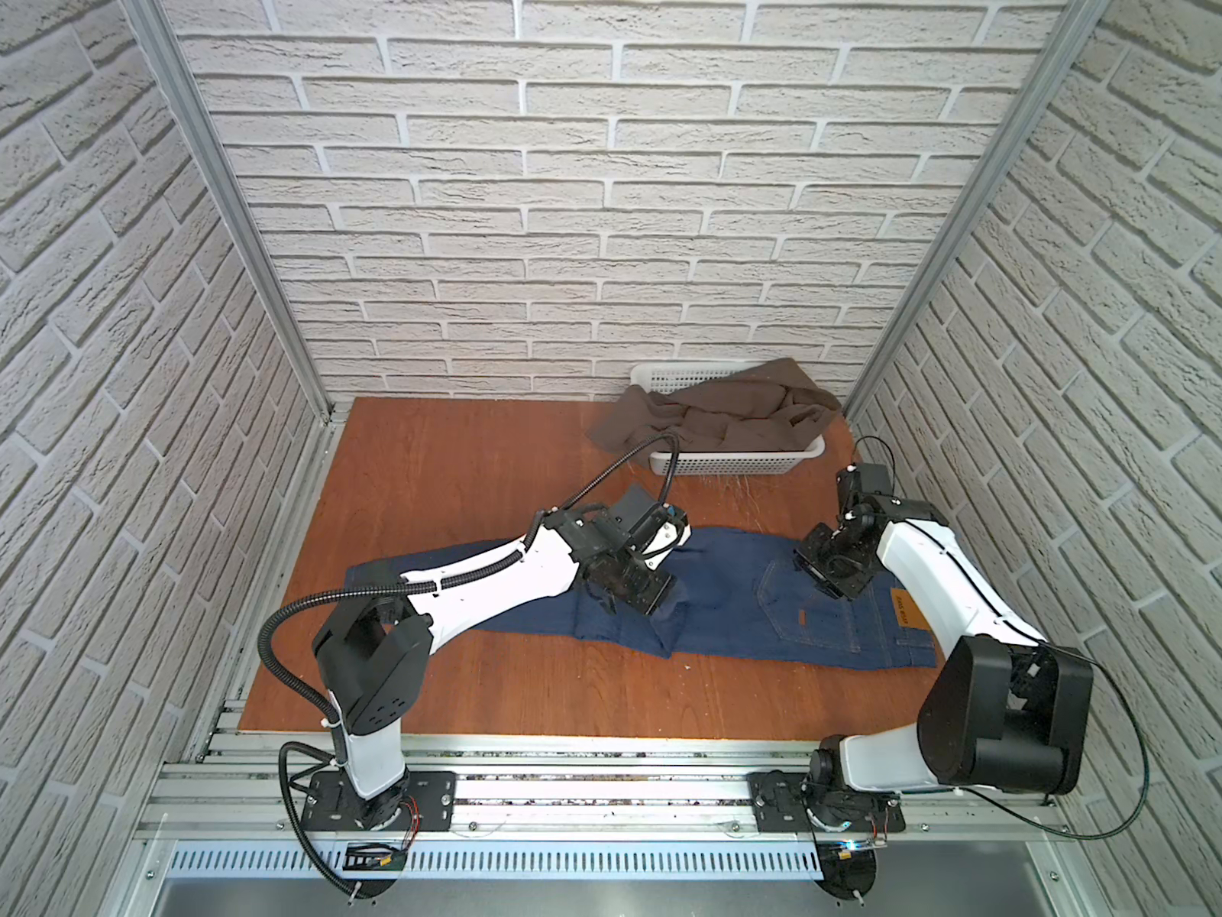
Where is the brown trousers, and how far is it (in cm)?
(772, 405), 115.0 cm
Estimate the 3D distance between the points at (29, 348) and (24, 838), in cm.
50.4
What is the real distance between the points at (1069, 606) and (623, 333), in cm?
82.4
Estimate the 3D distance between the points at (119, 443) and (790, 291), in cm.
110.9
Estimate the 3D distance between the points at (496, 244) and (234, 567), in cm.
71.8
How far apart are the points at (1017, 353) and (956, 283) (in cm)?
20.9
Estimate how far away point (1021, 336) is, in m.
0.823
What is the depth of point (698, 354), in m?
1.185
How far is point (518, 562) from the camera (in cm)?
54.2
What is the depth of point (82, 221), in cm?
62.4
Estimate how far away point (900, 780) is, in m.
0.563
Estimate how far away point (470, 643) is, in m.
0.898
